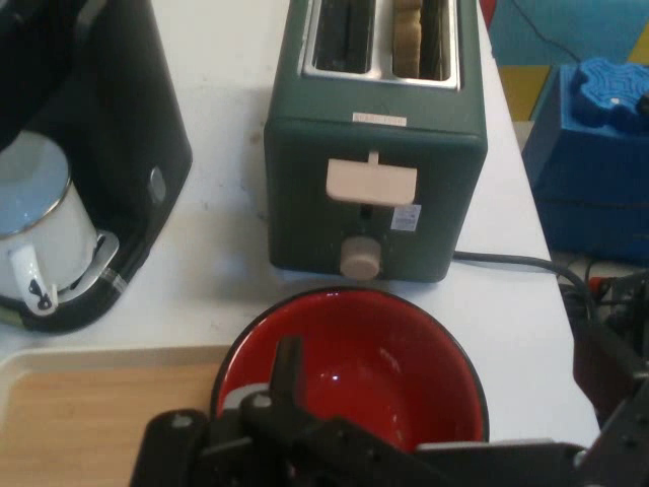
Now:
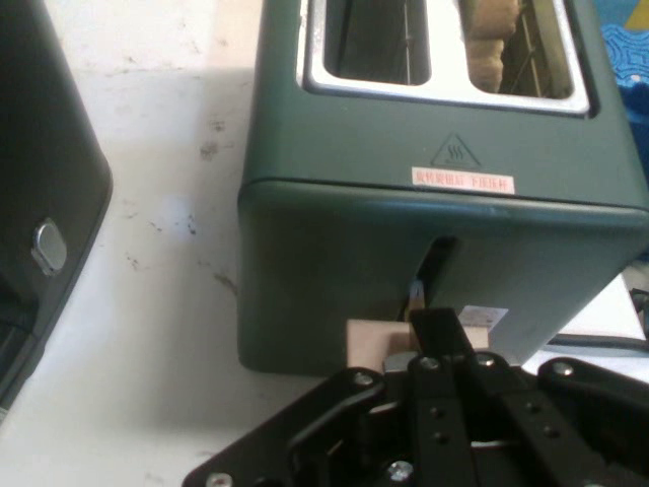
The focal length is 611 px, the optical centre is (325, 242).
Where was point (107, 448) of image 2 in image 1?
[187, 309]
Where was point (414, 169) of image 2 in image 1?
[354, 113]
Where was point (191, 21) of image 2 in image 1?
[247, 54]
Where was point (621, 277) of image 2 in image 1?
[540, 222]
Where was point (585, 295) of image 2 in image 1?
[463, 194]
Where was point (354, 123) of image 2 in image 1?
[325, 92]
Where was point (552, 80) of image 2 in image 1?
[444, 73]
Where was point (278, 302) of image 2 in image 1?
[289, 203]
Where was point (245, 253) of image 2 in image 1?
[269, 166]
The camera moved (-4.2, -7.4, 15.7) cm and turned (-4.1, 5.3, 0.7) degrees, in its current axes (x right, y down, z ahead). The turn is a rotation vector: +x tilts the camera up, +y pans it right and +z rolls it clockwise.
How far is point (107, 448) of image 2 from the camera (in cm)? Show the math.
Match in image 1: (187, 309)
Lens distortion: small
With the camera's turn undone = (187, 309) rotated by (4.1, -5.3, -0.7) degrees = (128, 268)
Disparity in y = 268 - 448 = -180 px
Pixels from centre = 268 - 242 = 26 px
Depth = (focal length * move down - pixels from centre * move ahead) / disparity = (611 * (-7.4) - 26 * 15.7) / (-180) = (-4521.4 - 408.2) / (-180) = -4929.6 / (-180) = 27.4 cm
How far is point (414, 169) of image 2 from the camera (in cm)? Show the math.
Match in image 1: (354, 113)
Lens distortion: small
With the camera's turn undone = (354, 113) rotated by (4.1, -5.3, -0.7) degrees = (296, 67)
Disparity in x = 296 - 414 = -118 px
Pixels from centre = 296 - 325 = -29 px
Depth = (focal length * move right - pixels from centre * move ahead) / disparity = (611 * (-4.2) - (-29) * 15.7) / (-118) = (-2566.2 - (-455.3)) / (-118) = -2110.9 / (-118) = 17.9 cm
